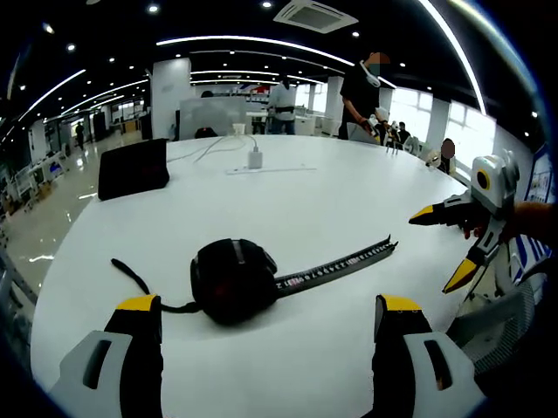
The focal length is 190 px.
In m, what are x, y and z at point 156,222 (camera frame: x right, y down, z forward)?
(-0.242, 0.026, 0.309)

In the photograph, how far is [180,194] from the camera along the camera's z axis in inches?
16.17

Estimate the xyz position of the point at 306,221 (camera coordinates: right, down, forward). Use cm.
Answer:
(5.3, 2.4, 36.0)

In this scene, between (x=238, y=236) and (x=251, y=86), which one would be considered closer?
(x=238, y=236)

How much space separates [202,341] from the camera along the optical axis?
5.97 inches

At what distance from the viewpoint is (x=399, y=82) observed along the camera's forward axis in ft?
12.986

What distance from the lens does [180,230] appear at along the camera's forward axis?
30.0 cm

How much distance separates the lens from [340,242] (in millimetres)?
314

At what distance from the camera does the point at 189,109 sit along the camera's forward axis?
965 millimetres

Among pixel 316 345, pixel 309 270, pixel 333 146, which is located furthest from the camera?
pixel 333 146

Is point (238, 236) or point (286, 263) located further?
point (238, 236)

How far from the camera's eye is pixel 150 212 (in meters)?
0.335

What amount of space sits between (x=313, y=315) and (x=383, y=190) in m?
0.508

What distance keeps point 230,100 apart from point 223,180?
868 mm

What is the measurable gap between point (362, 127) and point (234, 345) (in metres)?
1.645

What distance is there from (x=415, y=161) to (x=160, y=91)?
519.5 cm

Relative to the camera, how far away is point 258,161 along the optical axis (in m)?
0.557

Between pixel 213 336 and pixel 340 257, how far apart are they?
219 millimetres

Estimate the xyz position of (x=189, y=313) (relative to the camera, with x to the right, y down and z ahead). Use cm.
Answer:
(-10.7, 12.5, 17.6)

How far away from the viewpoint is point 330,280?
9.35 inches

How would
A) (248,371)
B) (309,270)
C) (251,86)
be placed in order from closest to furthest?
(248,371)
(309,270)
(251,86)

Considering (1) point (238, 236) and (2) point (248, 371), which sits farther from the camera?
(1) point (238, 236)

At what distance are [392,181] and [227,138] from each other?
87.9 centimetres
